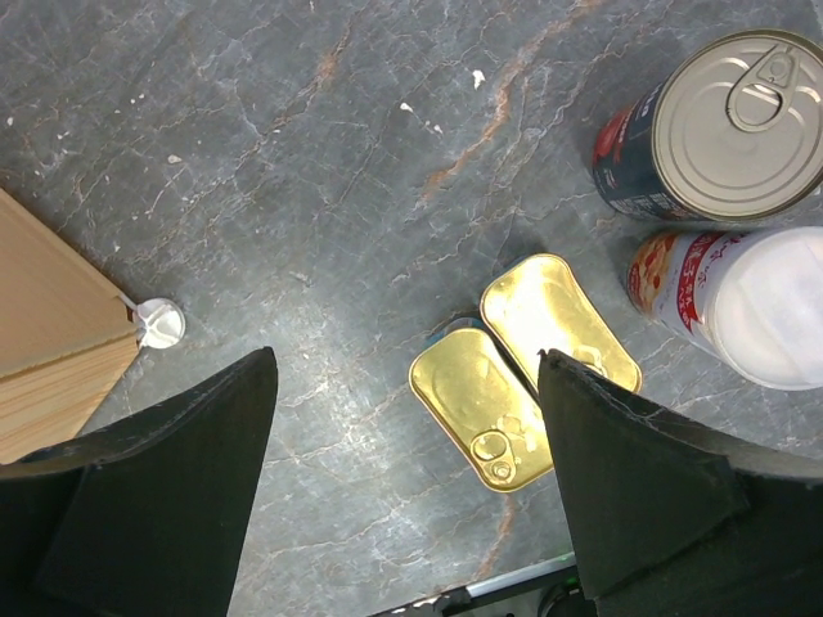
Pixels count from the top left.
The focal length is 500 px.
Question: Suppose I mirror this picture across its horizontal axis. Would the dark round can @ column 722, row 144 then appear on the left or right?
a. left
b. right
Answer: b

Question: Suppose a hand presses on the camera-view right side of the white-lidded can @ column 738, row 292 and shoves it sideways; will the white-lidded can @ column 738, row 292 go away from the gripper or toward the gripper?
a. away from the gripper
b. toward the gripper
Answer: b

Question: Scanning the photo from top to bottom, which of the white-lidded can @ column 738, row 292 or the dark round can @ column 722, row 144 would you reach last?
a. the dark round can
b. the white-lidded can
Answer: b

